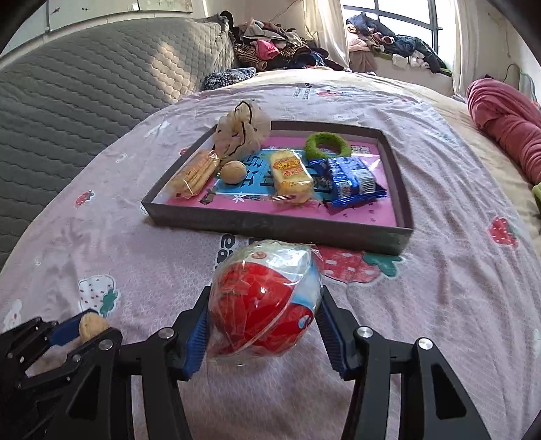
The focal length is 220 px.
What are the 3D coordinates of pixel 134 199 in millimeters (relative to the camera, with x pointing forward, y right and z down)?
(289, -212, -35)

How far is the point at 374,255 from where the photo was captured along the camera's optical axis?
18.0cm

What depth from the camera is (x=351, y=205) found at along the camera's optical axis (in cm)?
22.5

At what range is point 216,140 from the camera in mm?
324

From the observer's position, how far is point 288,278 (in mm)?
82

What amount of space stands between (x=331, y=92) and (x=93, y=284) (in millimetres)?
741

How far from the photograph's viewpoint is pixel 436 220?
19.4 centimetres

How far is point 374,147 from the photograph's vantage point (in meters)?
0.309

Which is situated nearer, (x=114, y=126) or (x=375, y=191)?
(x=375, y=191)

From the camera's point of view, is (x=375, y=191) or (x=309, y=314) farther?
(x=375, y=191)

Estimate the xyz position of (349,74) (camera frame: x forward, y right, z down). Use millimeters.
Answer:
(1031, 480, -891)

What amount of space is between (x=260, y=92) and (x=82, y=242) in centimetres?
64.4

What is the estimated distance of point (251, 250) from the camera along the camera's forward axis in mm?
96

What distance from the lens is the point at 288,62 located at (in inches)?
54.51

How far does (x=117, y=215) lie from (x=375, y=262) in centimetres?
34.1

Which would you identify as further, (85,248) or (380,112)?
(380,112)

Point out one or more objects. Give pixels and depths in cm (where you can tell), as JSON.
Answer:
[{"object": "cream pouch", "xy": [240, 133], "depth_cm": 30.9}, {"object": "grey tray", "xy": [275, 227], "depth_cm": 19.8}, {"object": "blue biscuit pack", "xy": [349, 181], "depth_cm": 21.6}, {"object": "green ring", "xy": [326, 144]}]

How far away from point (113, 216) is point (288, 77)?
1103mm
